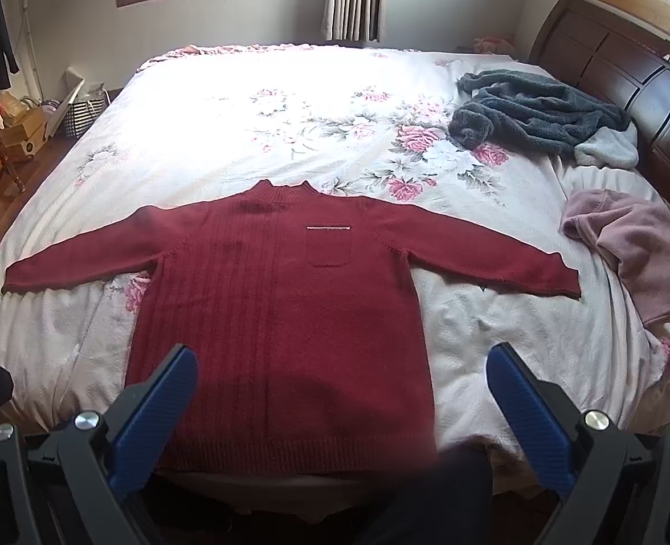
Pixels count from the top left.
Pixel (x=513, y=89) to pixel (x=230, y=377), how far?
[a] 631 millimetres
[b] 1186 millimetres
[b] 1186 millimetres
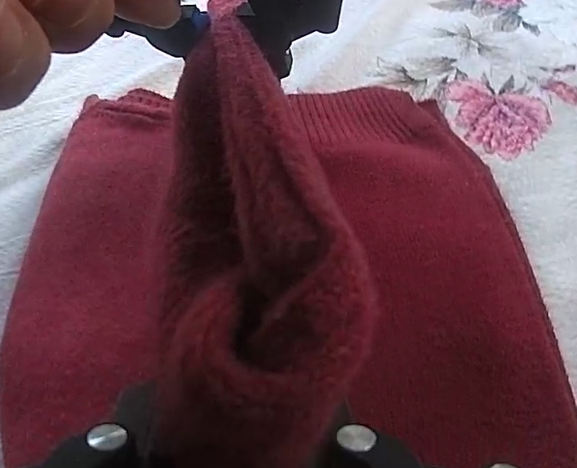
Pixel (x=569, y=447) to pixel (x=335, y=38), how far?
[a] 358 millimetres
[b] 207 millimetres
[a] 358 millimetres
